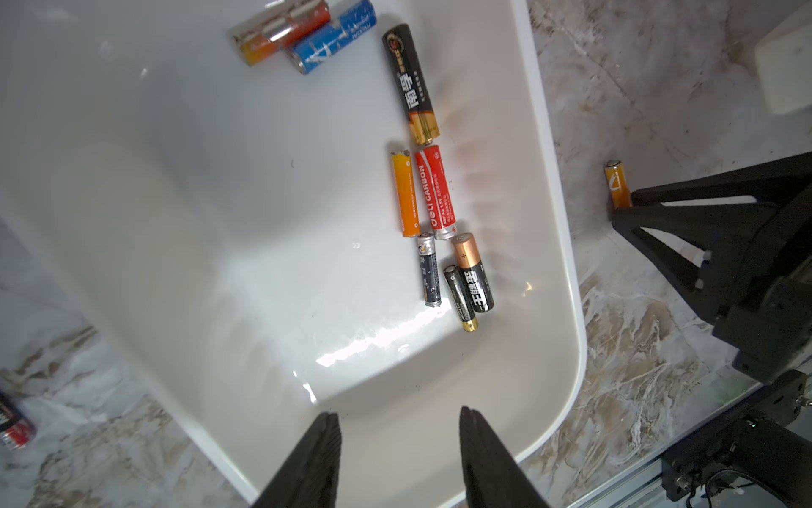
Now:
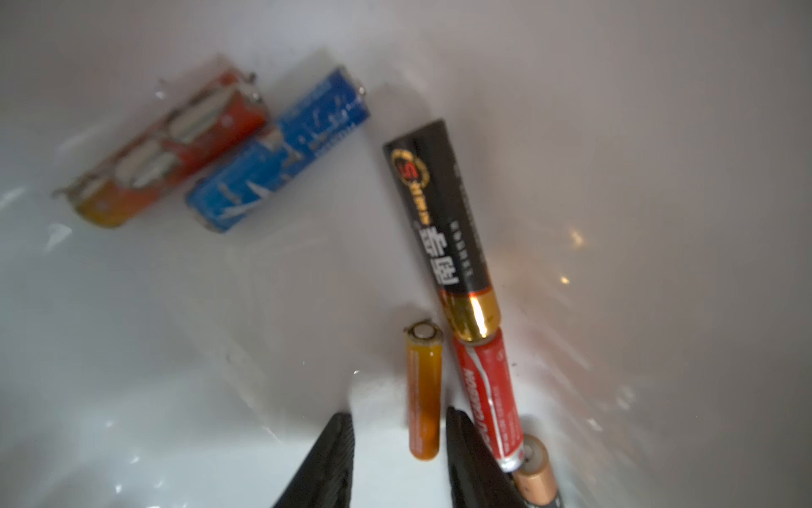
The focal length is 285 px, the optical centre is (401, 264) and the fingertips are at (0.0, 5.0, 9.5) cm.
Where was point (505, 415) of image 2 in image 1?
[442, 196]
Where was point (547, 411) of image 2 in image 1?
[471, 210]
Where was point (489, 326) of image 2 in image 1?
[432, 134]
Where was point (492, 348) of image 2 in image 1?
[433, 150]
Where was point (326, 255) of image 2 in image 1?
[352, 97]
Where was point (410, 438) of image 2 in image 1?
[396, 221]
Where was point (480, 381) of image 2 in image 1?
[427, 172]
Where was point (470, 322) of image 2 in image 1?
[423, 129]
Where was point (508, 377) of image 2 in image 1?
[442, 171]
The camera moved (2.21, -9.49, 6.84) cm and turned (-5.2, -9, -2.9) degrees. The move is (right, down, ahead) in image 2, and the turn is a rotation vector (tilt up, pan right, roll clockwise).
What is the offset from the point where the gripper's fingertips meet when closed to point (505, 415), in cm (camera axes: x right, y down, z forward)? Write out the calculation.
Match in image 1: (442, 196)
Lens distortion: small, but non-square pixels can throw off triangulation
Estimated depth ≈ 8.9 cm
Right of the camera ≈ 3.2 cm
Down from the camera ≈ 4.4 cm
From the fingertips = (right, down, depth) - fingertips = (3.2, 4.4, 8.9) - (0.0, 5.0, 9.5) = (3.2, -0.6, -0.6) cm
Would the fingertips close on that exact spot? maybe
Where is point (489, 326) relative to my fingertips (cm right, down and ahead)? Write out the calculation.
Match in image 1: (432, 134)
Lens distortion: small, but non-square pixels can throw off triangulation
Estimated depth ≈ 7.7 cm
Right of the camera = (x - centre x) · depth / focal length = (489 - 401) · 7.7 / 285 = 2.4 cm
Down from the camera = (y - centre y) · depth / focal length = (326 - 264) · 7.7 / 285 = 1.7 cm
From the fingertips = (right, down, depth) - fingertips = (2.4, 1.7, 7.7) - (0.0, 5.0, 9.5) = (2.4, -3.3, -1.8) cm
Would the fingertips close on that exact spot? no
